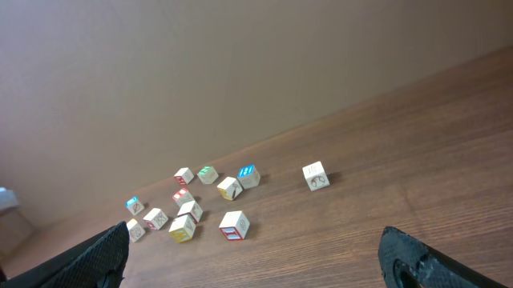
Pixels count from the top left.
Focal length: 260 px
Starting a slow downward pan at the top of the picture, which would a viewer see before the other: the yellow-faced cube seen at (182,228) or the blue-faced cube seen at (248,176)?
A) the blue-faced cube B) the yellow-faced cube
A) the blue-faced cube
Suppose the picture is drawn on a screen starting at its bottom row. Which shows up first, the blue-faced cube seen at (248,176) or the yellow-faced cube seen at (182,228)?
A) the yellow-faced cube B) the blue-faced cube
A) the yellow-faced cube
